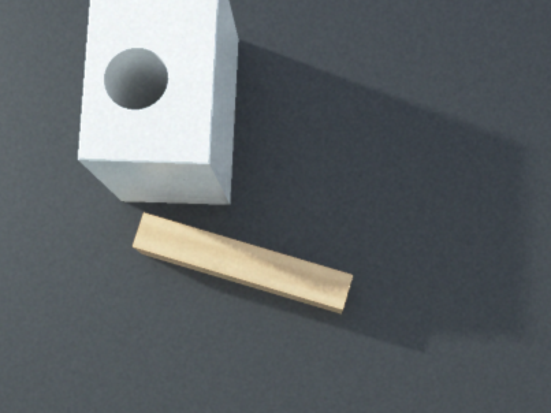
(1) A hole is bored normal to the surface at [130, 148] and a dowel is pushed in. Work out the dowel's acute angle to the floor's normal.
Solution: 0 deg
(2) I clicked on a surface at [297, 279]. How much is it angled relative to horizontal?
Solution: 0 deg
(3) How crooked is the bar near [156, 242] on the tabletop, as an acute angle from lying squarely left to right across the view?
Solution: 17 deg
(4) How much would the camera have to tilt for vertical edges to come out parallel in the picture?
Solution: 79 deg
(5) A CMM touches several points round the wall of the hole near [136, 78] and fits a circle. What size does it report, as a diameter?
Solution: 2.1 centimeters
